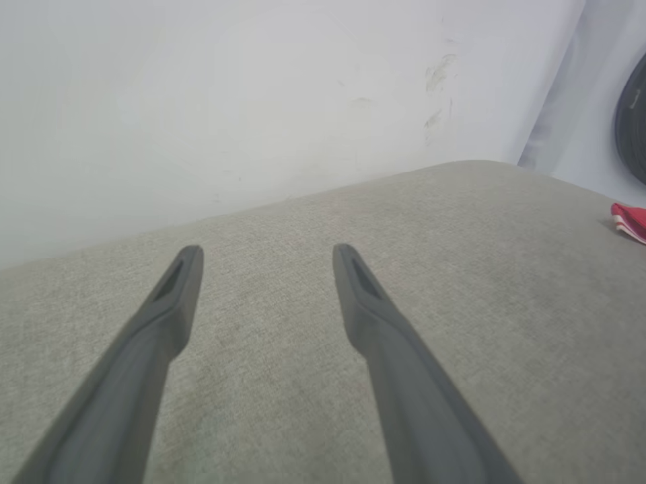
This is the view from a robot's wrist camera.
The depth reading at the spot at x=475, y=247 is 30.5 cm.
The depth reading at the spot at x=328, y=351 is 18.9 cm.
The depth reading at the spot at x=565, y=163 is 95.3 cm.
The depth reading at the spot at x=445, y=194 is 40.9 cm.
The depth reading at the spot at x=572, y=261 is 30.4 cm.
